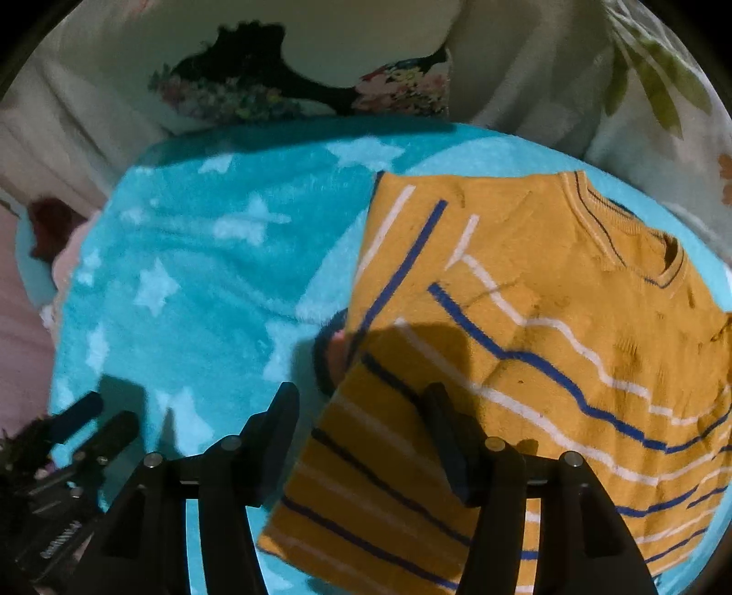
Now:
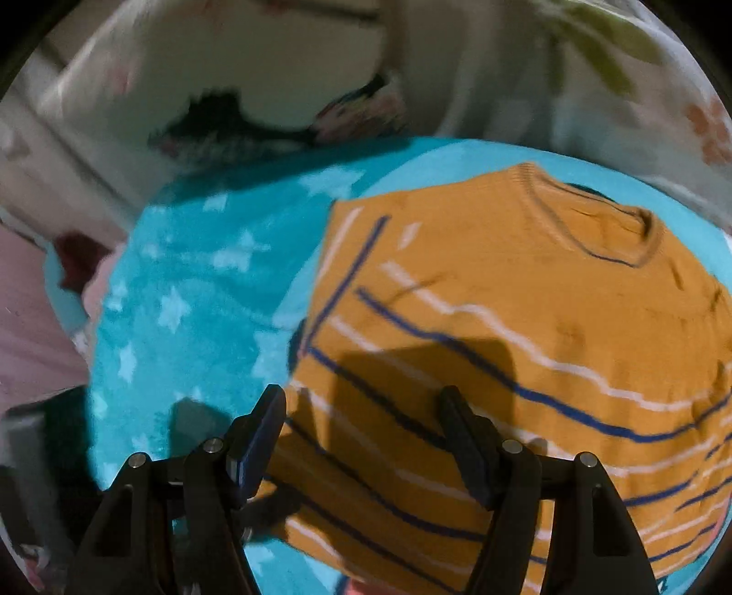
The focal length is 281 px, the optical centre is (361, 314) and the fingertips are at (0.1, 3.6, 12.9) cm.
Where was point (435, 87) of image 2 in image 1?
[482, 76]
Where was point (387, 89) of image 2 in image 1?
[441, 67]
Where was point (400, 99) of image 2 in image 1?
[447, 80]
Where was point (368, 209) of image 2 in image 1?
[422, 189]
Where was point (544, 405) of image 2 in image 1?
[604, 421]
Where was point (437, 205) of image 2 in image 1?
[495, 196]
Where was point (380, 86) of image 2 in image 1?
[439, 61]
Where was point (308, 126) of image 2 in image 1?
[350, 86]
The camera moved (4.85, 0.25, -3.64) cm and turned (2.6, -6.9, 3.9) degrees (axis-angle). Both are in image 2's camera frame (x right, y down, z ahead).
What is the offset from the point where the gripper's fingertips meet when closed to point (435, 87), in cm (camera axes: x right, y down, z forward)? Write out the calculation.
In image 1: (482, 76)
Lens distortion: too large to triangulate
Estimated depth ~ 19.4 cm
Right of the camera ~ 7.0 cm
Down from the camera ~ -21.5 cm
Offset = (right, down, depth) - fingertips = (7.0, -21.5, 19.4) - (0.1, 3.6, 12.9) = (6.9, -25.1, 6.5) cm
If I closed now, would that point be between the fingertips? no
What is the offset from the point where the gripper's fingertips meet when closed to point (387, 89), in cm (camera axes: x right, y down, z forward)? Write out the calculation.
In image 1: (441, 67)
Lens distortion: too large to triangulate
Estimated depth ~ 18.0 cm
Right of the camera ~ 2.1 cm
Down from the camera ~ -18.9 cm
Offset = (right, down, depth) - fingertips = (2.1, -18.9, 18.0) - (0.1, 3.6, 12.9) = (2.0, -22.5, 5.1) cm
If I closed now, would that point be between the fingertips? no
